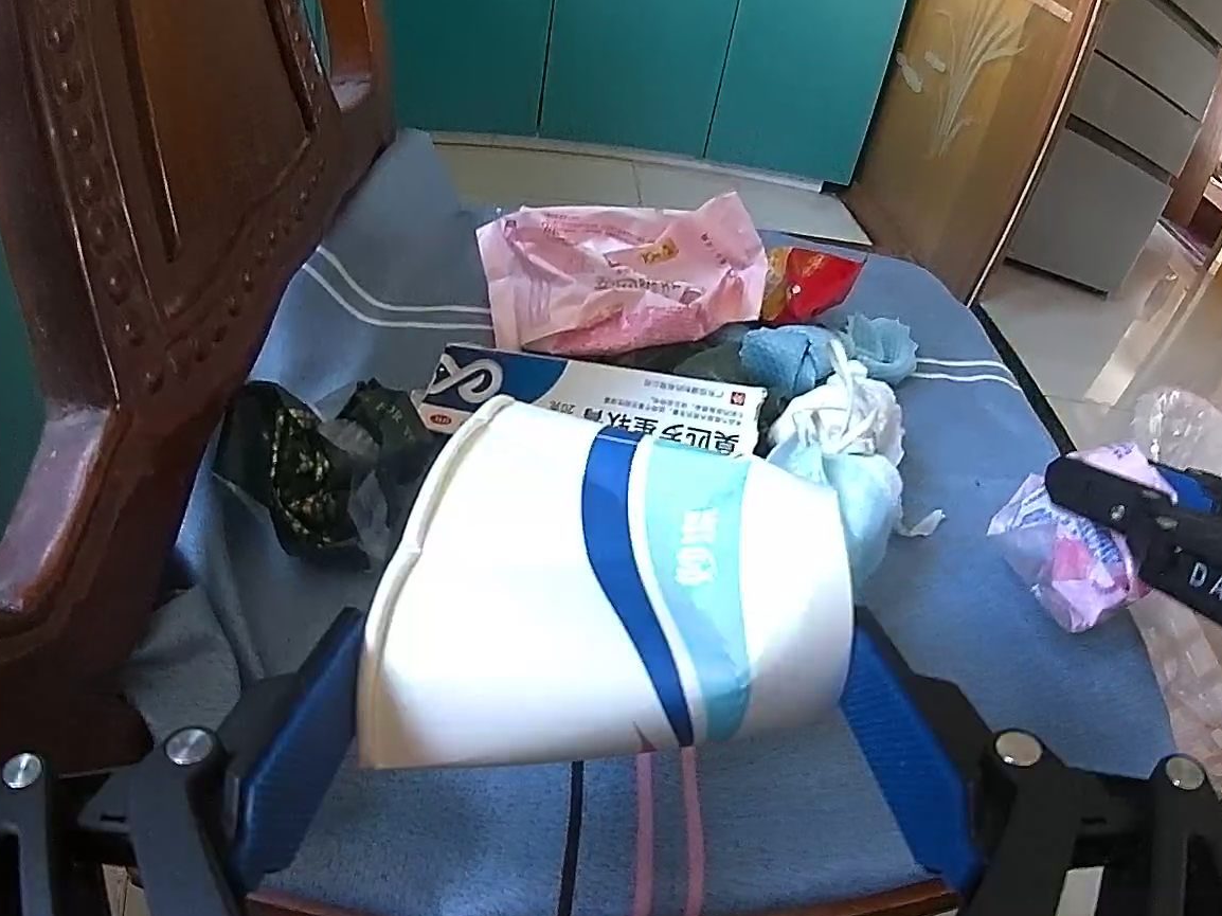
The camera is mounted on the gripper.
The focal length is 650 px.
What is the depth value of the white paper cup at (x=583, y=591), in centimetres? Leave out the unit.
10.8
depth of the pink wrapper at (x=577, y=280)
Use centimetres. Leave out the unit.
29.9
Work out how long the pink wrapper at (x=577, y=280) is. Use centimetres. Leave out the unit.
14.3
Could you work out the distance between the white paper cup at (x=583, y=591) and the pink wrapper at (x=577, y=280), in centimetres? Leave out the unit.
21.7
